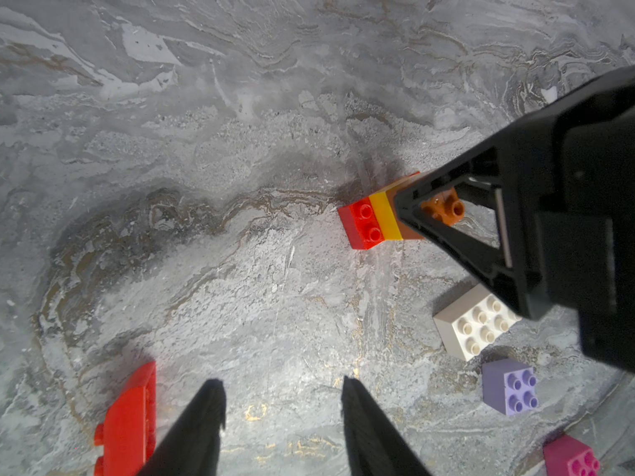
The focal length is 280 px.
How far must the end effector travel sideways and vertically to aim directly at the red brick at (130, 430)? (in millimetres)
Adjust 77 millimeters to the left and 56 millimeters down.
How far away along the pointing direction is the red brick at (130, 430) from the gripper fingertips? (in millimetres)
That'd be 22 millimeters.
